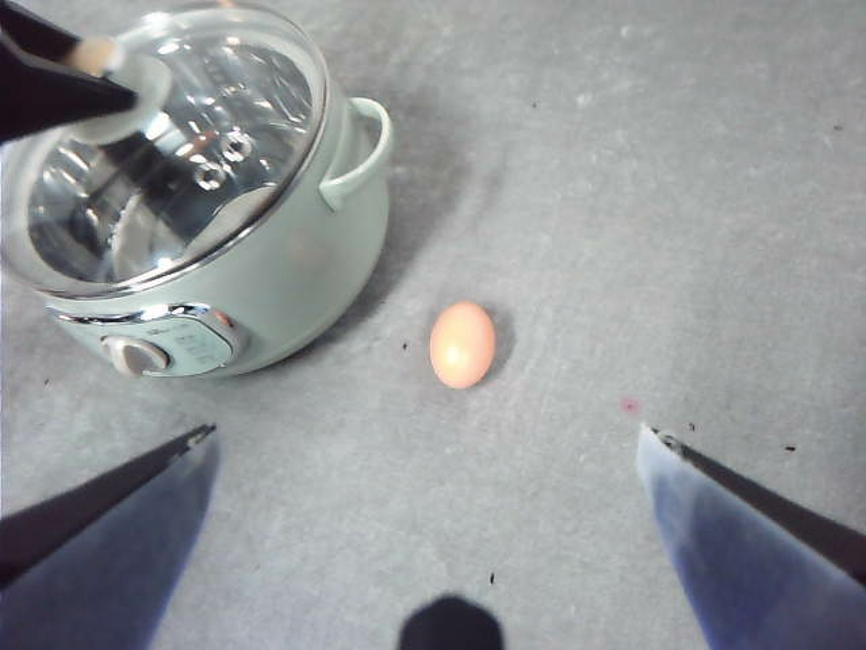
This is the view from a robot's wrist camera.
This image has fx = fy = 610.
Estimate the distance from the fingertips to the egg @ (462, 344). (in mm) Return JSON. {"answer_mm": 251}
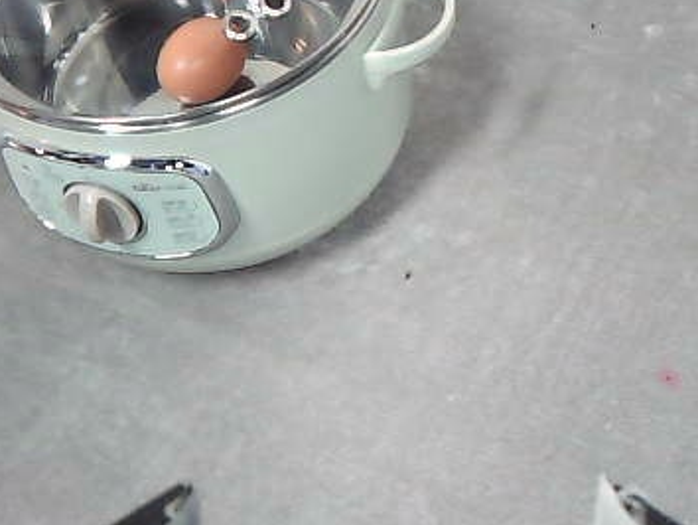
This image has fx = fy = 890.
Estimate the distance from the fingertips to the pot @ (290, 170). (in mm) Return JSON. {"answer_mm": 342}
